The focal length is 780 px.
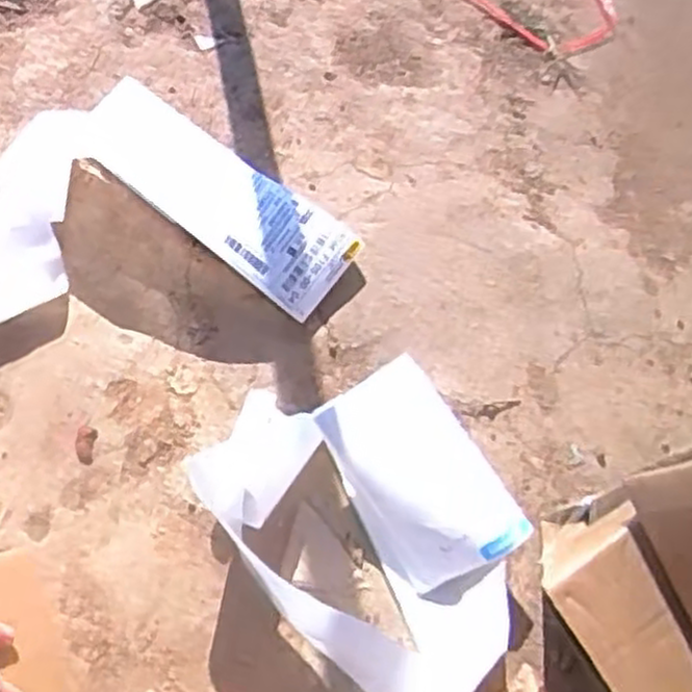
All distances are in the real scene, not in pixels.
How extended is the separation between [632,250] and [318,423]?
289mm

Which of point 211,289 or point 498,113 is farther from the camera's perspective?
point 498,113

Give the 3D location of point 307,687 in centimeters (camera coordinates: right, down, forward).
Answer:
(-2.9, 20.7, 53.4)

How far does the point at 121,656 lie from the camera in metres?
0.522

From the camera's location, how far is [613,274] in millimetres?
640

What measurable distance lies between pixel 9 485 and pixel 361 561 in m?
0.243

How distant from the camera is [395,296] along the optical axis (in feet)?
1.969

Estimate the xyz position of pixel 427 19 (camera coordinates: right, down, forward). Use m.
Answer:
(0.075, -0.296, 0.696)

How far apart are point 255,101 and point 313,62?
6.5 cm

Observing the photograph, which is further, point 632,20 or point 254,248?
point 632,20

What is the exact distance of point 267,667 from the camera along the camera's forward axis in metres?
0.537

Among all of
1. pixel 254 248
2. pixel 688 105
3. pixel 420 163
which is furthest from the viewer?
pixel 688 105

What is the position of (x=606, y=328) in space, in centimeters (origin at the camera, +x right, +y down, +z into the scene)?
(18.6, -1.8, 62.7)

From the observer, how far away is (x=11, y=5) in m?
0.677

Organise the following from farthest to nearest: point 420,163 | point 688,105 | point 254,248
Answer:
point 688,105, point 420,163, point 254,248

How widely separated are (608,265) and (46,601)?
0.471 metres

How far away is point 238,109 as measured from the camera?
640 millimetres

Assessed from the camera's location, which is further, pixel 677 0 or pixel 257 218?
pixel 677 0

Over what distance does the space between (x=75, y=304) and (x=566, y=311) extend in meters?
0.366

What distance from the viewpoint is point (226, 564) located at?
1.786ft

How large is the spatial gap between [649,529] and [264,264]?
10.65 inches

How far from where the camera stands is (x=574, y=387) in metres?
0.612

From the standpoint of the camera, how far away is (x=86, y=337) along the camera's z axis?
0.565 meters
